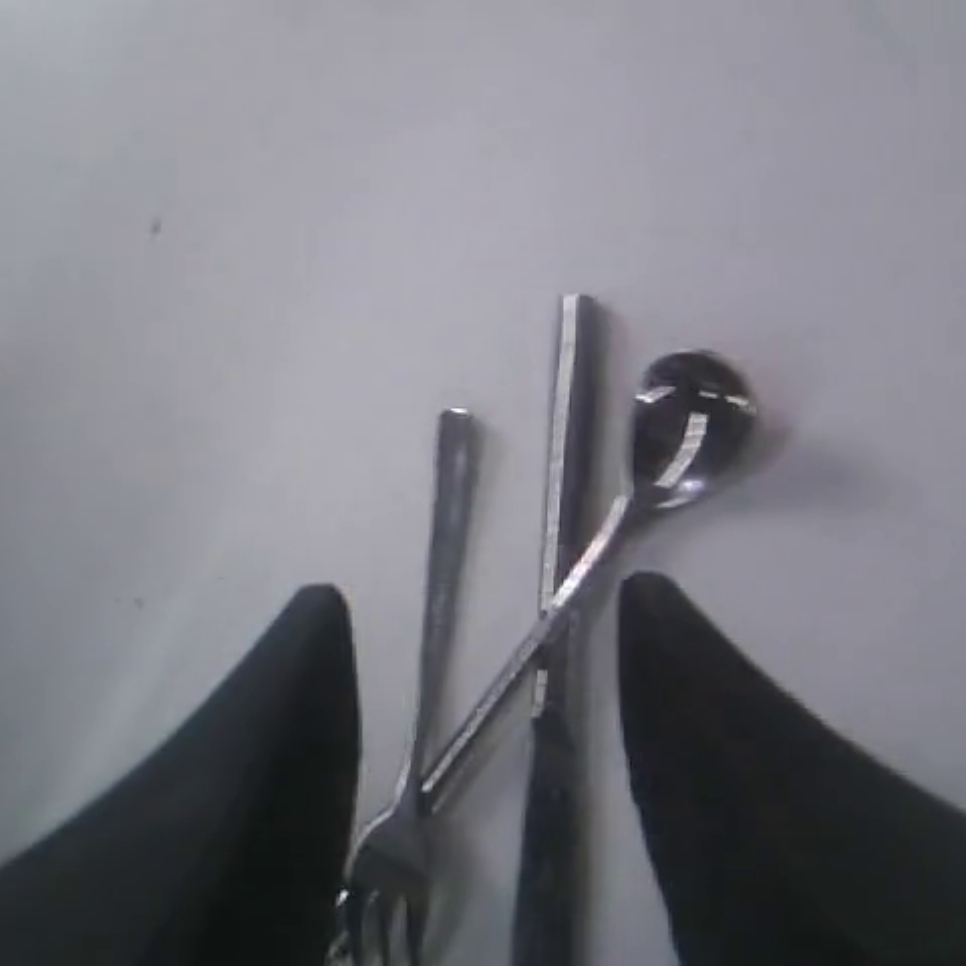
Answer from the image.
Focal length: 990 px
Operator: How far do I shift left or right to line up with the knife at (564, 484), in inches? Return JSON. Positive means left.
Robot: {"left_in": -1.2}
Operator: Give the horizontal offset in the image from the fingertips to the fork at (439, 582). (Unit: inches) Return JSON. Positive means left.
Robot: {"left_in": 0.2}
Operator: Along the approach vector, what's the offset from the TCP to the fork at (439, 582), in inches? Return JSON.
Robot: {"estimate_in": 6.1}
